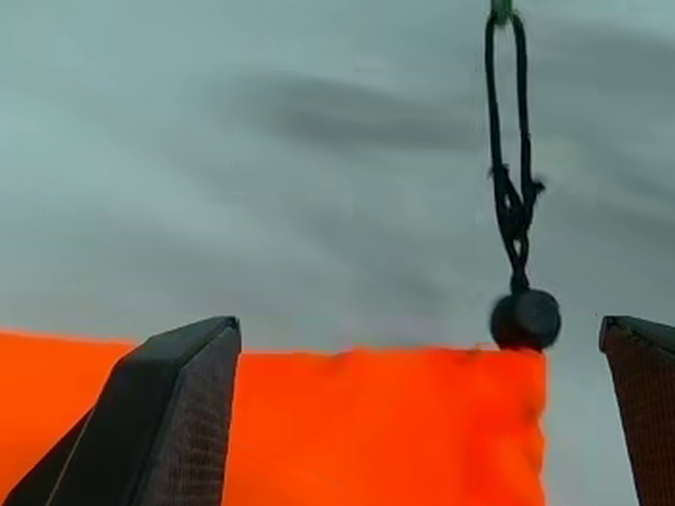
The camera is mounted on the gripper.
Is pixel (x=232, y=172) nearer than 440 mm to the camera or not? Yep
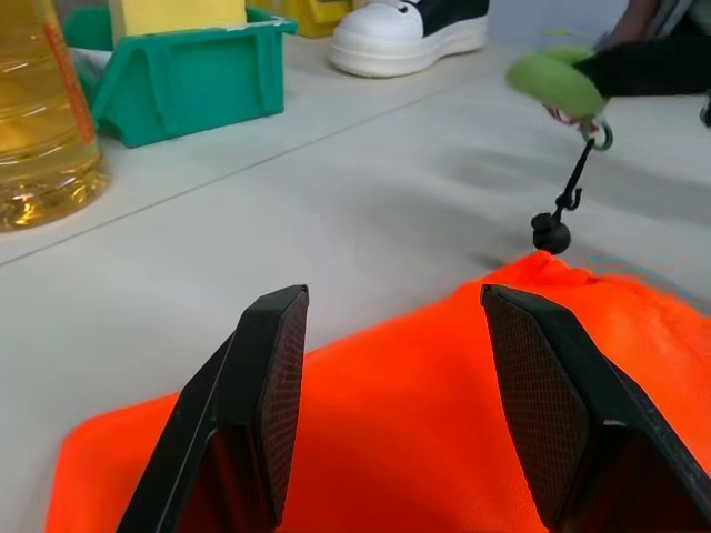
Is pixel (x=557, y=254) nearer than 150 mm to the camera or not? Nope
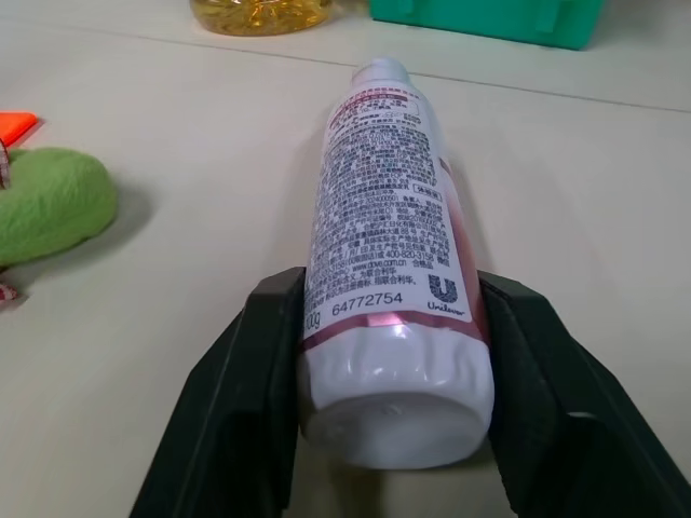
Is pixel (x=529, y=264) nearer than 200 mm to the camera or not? Yep
